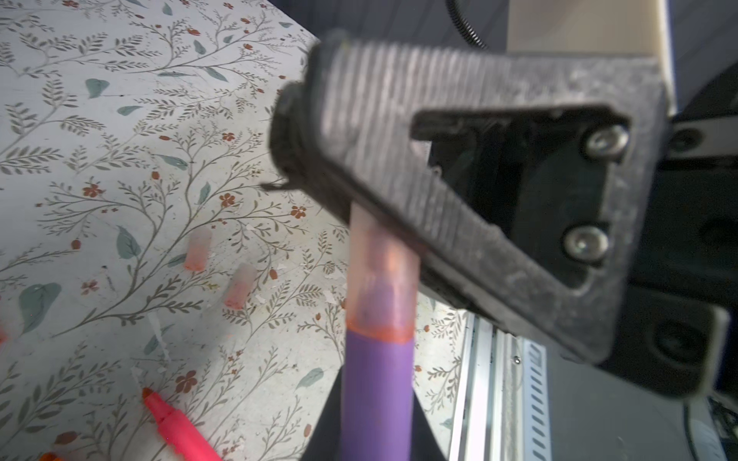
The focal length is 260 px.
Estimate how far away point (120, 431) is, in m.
0.17
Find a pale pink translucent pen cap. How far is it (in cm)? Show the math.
Pixel: (201, 236)
Edges: (193, 271), (203, 226)
Apparent size = √((203 − 193)² + (271 − 226)²) = 46 px
Actual size ≈ 4.1 cm
Depth = focal length × actual size ÷ apparent size = 260 × 4.1 ÷ 46 = 23.2 cm
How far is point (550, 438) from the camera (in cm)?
29.7
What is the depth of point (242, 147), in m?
0.32
